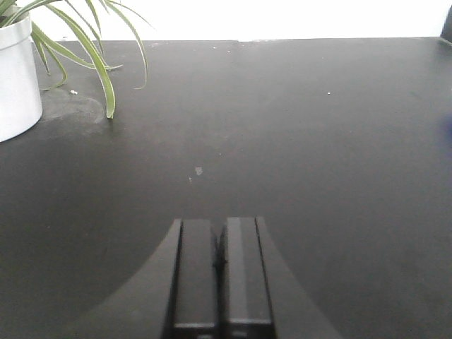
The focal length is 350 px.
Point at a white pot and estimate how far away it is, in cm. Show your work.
Position in the image: (21, 106)
Edge pixels: (21, 20), (21, 133)
Size in pixels = 133 - 20 = 113 px
Real size: about 13.8 cm
Distance = focal length * real size / size in pixels = 350 * 13.8 / 113 = 42.7 cm
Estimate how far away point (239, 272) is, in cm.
9.0
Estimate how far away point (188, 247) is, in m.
0.102
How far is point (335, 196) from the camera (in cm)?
34.2
